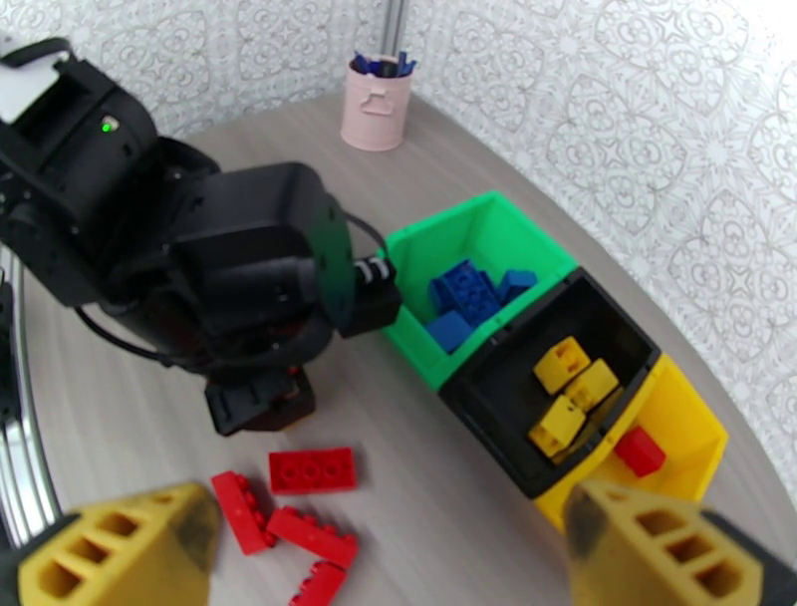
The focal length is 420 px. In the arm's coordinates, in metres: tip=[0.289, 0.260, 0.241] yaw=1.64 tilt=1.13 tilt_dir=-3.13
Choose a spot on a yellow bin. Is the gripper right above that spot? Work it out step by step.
Yellow bin: at (667, 407)
Where the gripper would land: (359, 556)
Offset right in the picture ≈ 0.292 m
Offset up in the picture ≈ 0.108 m
Picture right, in the arm's axes = (cos(yaw), sin(yaw)) = (cos(1.64), sin(1.64)) = (-0.069, 0.998)
Picture up, in the arm's axes = (-sin(yaw), cos(yaw)) = (-0.998, -0.069)
Move = offset right * picture right + offset up * picture up = 0.292 * (-0.069, 0.998) + 0.108 * (-0.998, -0.069) = (-0.128, 0.284) m
Goal = tip + move = (0.289, 0.260) + (-0.128, 0.284) = (0.161, 0.544) m
Distance to move = sqrt((-0.128)^2 + 0.284^2) = 0.312 m
Lined up (within 0.02 m)? 0.312 >= 0.02, so no
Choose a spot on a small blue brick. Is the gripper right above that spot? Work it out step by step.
Small blue brick: at (449, 329)
Where the gripper would land: (359, 556)
Offset right in the picture ≈ 0.069 m
Offset up in the picture ≈ 0.190 m
Picture right, in the arm's axes = (cos(yaw), sin(yaw)) = (cos(1.64), sin(1.64)) = (-0.069, 0.998)
Picture up, in the arm's axes = (-sin(yaw), cos(yaw)) = (-0.998, -0.069)
Move = offset right * picture right + offset up * picture up = 0.069 * (-0.069, 0.998) + 0.190 * (-0.998, -0.069) = (-0.194, 0.056) m
Goal = tip + move = (0.289, 0.260) + (-0.194, 0.056) = (0.095, 0.316) m
Distance to move = sqrt((-0.194)^2 + 0.056^2) = 0.202 m
Lined up (within 0.02 m)? 0.202 >= 0.02, so no
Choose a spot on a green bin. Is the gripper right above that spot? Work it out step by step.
Green bin: at (485, 230)
Where the gripper would land: (359, 556)
Offset right in the picture ≈ 0.119 m
Offset up in the picture ≈ 0.318 m
Picture right, in the arm's axes = (cos(yaw), sin(yaw)) = (cos(1.64), sin(1.64)) = (-0.069, 0.998)
Picture up, in the arm's axes = (-sin(yaw), cos(yaw)) = (-0.998, -0.069)
Move = offset right * picture right + offset up * picture up = 0.119 * (-0.069, 0.998) + 0.318 * (-0.998, -0.069) = (-0.326, 0.097) m
Goal = tip + move = (0.289, 0.260) + (-0.326, 0.097) = (-0.037, 0.357) m
Distance to move = sqrt((-0.326)^2 + 0.097^2) = 0.340 m
Lined up (within 0.02 m)? 0.340 >= 0.02, so no
